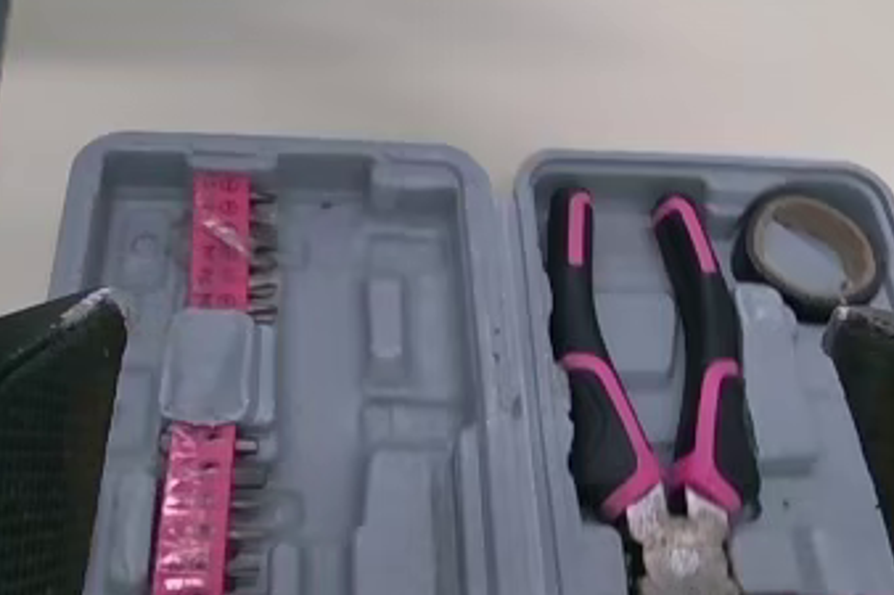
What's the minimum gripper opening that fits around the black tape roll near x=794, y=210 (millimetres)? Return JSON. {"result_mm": 42}
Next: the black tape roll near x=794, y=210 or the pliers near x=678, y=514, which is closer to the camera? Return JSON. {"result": "pliers"}
